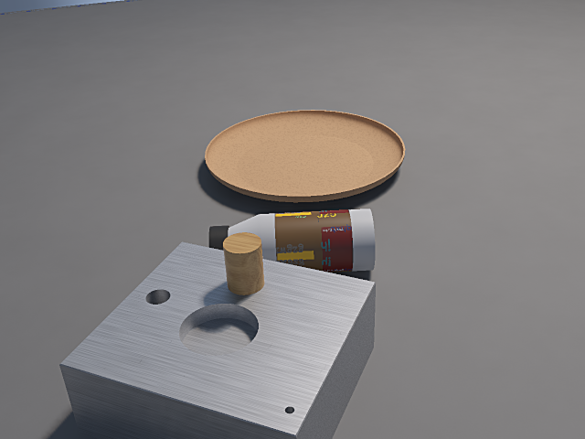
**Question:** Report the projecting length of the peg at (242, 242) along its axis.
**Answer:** 28 mm.

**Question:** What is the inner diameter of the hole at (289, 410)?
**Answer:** 4 mm.

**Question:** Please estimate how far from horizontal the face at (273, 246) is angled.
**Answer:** 61°.

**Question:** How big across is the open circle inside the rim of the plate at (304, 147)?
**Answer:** 180 mm.

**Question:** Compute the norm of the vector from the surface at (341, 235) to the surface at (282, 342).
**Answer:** 127 mm.

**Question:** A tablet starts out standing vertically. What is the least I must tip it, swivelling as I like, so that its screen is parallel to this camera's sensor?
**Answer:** 31°.

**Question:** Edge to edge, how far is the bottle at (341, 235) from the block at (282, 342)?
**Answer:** 23 mm.

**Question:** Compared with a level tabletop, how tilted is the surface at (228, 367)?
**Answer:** 0°.

